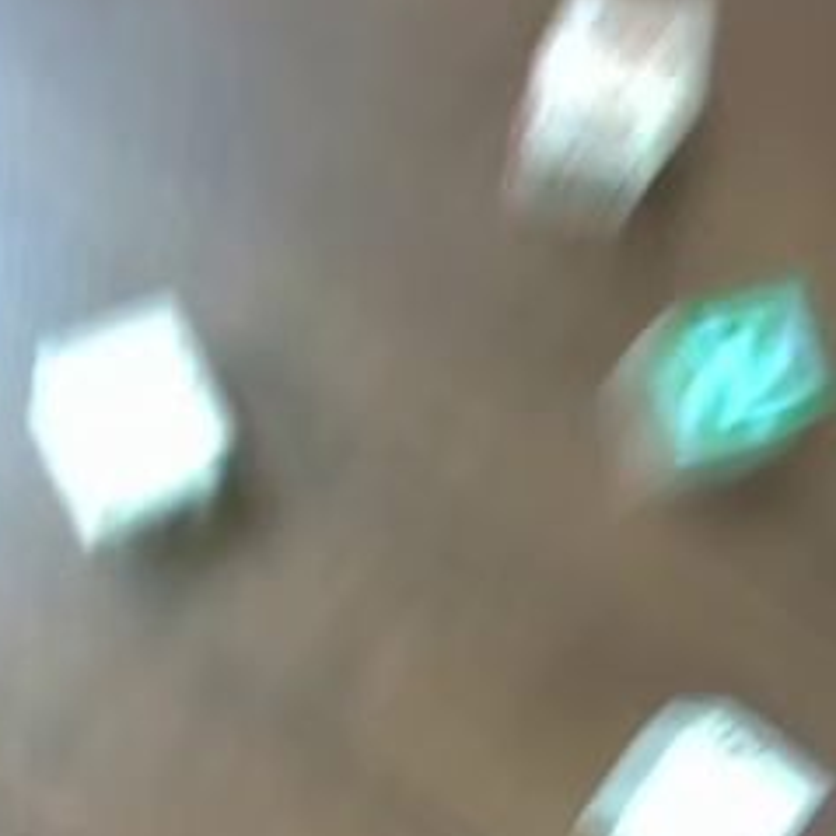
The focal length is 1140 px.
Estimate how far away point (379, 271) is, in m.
0.257
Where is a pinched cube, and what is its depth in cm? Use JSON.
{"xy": [722, 386], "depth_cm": 23.6}
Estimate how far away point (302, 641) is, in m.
0.243
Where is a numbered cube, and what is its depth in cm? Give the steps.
Position in the image: (620, 71)
Endpoints: (534, 74), (692, 119)
Apparent span = sqrt((692 - 534)^2 + (119 - 74)^2) = 164 px
Real span ≈ 3.5 cm
Distance from the camera = focal length * real span / apparent span = 1140 * 3.5 / 164 = 24.3 cm
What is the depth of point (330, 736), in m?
0.242
